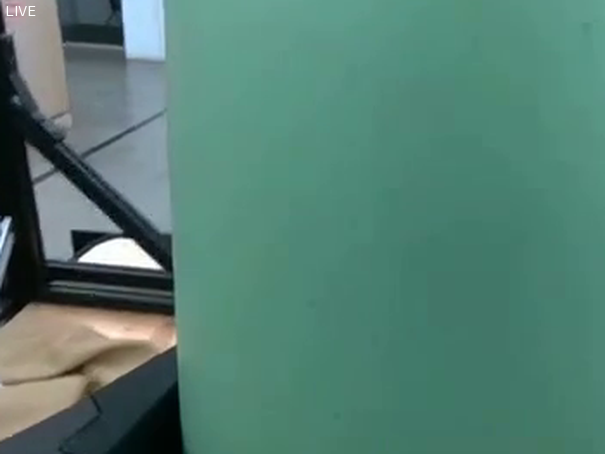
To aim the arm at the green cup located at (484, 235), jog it 2 millimetres right and 40 millimetres up.
